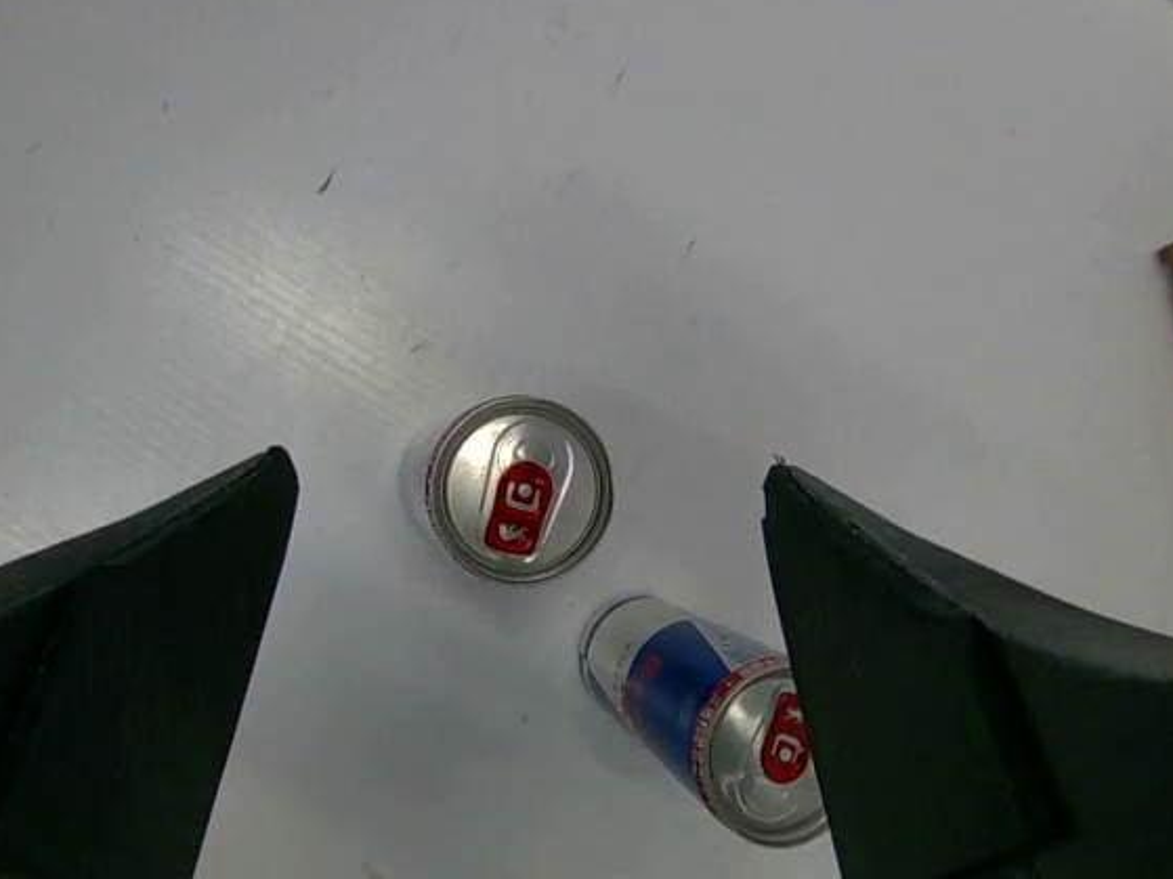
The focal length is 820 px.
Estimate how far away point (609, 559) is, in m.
0.363
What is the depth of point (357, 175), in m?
0.351
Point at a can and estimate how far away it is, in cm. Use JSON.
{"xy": [508, 485], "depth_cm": 22.1}
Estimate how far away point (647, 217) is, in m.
0.383
